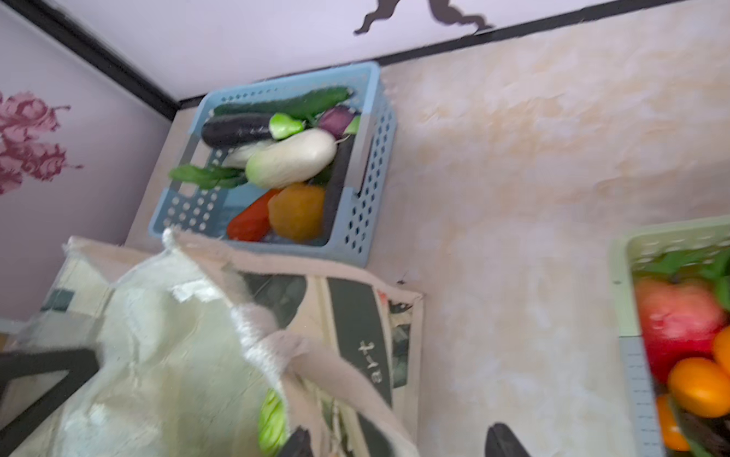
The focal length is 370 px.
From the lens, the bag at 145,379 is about 27.9 centimeters away.
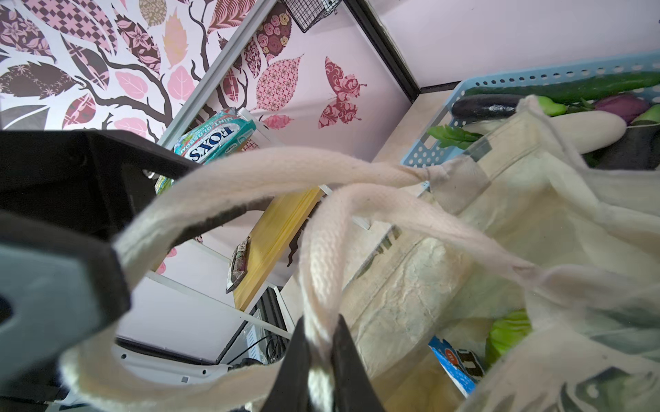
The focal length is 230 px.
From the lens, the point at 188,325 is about 67.0 centimeters away.
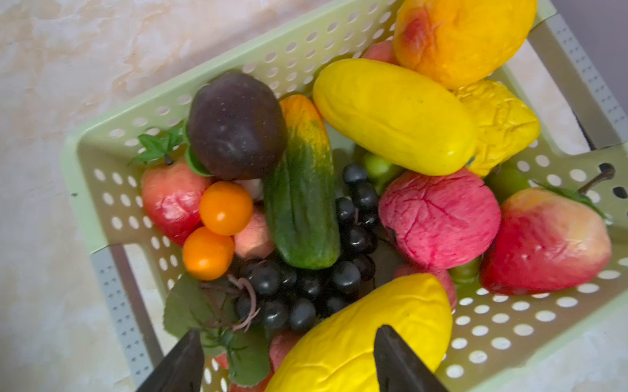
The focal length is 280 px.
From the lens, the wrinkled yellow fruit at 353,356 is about 14.2 centimeters away.
